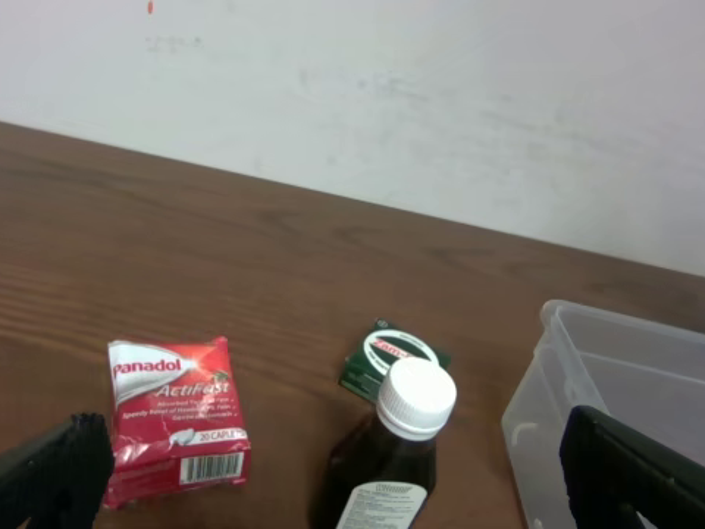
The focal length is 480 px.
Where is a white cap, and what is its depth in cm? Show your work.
Pixel: (417, 388)
Edges: (399, 436), (432, 364)
Size in pixels = √((432 − 399)² + (436 − 364)²) = 79 px
True size ≈ 3.3 cm
Distance from the camera = focal length × true size / size in pixels = 480 × 3.3 / 79 = 20.1 cm
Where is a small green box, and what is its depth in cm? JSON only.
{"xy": [388, 344], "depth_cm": 34.8}
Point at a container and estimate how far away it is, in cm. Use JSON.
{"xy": [692, 387], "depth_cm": 32.2}
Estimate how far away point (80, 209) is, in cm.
45.5
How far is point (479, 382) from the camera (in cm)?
37.8
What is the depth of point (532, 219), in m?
0.629
